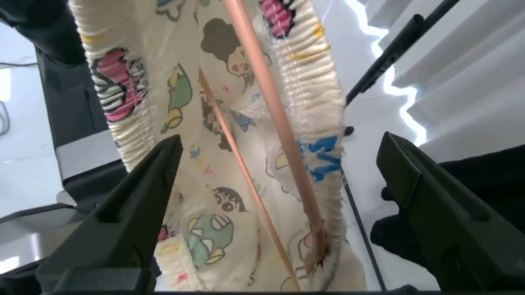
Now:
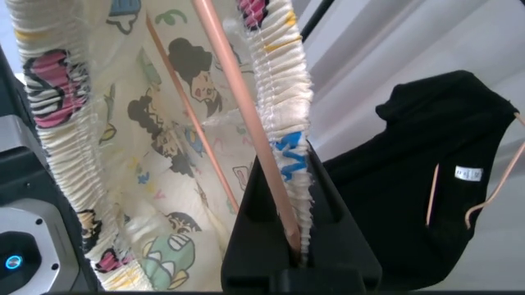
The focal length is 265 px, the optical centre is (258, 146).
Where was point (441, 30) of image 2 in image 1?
out of view
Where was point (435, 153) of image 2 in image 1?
out of view
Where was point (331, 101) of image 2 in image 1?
[457, 84]
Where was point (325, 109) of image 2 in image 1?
[446, 94]
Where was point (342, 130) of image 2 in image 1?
[468, 121]
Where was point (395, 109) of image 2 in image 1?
out of view
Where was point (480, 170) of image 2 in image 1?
out of view
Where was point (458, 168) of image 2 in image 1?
out of view
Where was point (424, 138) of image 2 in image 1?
out of view
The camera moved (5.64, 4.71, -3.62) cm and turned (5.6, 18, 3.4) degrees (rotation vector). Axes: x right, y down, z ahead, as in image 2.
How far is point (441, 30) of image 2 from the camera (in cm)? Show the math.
Match in image 1: out of view, so can't triangulate
Estimated depth ≈ 74.0 cm
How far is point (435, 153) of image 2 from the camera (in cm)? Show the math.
Match in image 1: out of view, so can't triangulate
Estimated depth ≈ 45.9 cm
